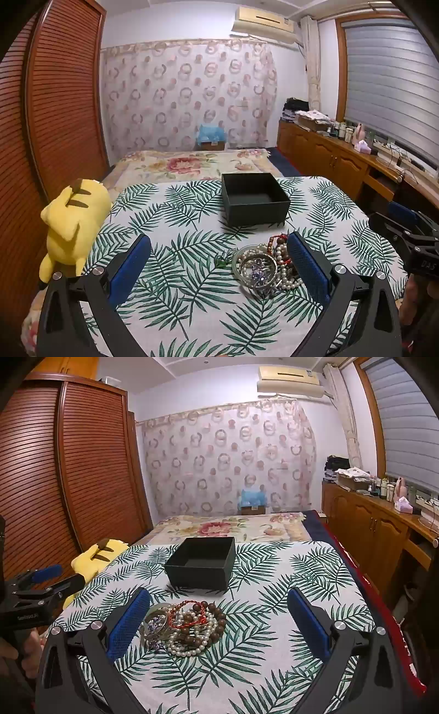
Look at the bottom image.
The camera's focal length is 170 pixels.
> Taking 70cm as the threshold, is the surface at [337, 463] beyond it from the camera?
Yep
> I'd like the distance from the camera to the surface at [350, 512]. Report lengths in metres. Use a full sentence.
Looking through the camera, the surface at [350, 512] is about 1.290m away.
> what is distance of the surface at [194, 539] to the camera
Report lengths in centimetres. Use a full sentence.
Measured from the camera, the surface at [194, 539] is 43.6cm away.
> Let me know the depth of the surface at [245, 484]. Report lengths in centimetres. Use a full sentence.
In camera coordinates, the surface at [245, 484] has a depth of 212.0cm.
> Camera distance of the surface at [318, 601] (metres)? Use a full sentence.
The surface at [318, 601] is at a depth of 0.257m.
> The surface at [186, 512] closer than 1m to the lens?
Nope
